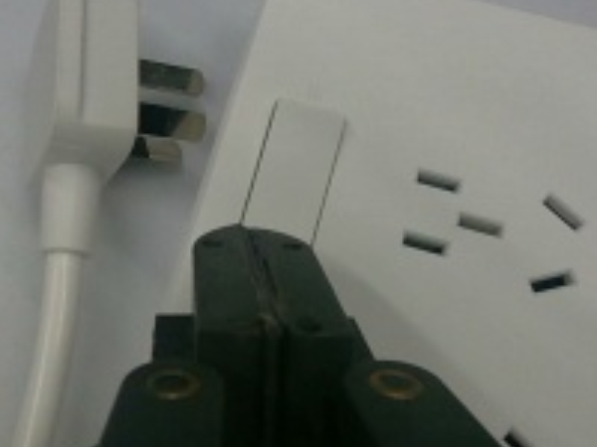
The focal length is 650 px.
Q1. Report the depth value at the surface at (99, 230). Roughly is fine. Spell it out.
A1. six inches

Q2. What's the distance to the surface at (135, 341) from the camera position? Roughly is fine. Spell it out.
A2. five inches

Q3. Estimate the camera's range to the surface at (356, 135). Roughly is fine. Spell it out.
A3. five inches

